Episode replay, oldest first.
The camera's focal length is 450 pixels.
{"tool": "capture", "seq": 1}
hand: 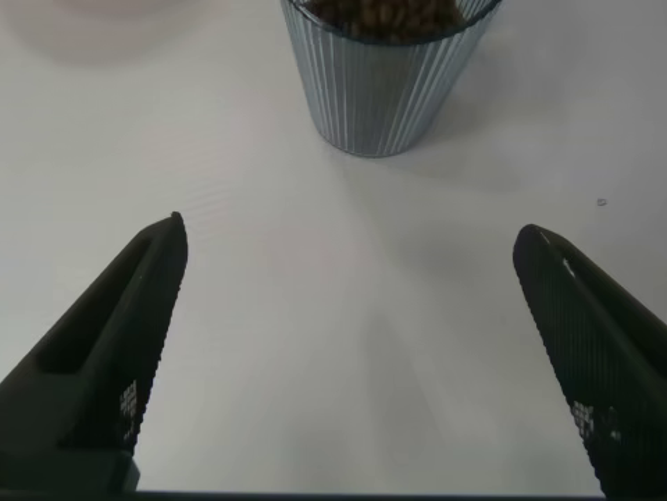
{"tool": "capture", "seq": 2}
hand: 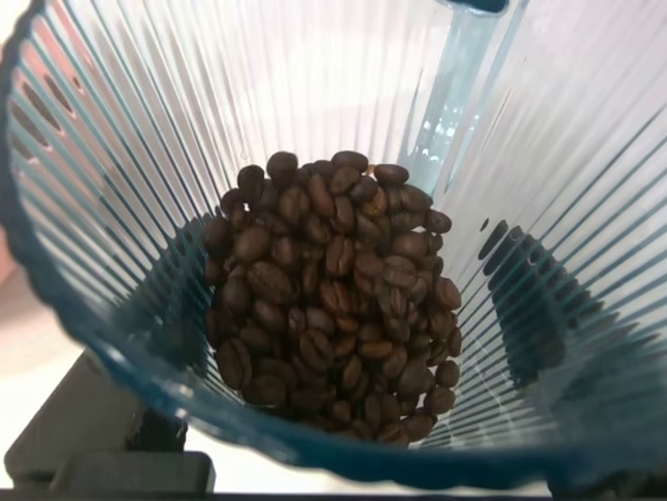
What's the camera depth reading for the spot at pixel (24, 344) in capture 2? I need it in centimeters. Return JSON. {"estimate_cm": 18.3}
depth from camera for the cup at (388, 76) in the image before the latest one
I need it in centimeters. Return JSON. {"estimate_cm": 16.5}
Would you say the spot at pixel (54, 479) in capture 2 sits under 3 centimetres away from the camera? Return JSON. {"estimate": false}
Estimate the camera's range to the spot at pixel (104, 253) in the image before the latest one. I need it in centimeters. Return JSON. {"estimate_cm": 24.0}
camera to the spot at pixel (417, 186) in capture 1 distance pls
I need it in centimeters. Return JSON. {"estimate_cm": 24.7}
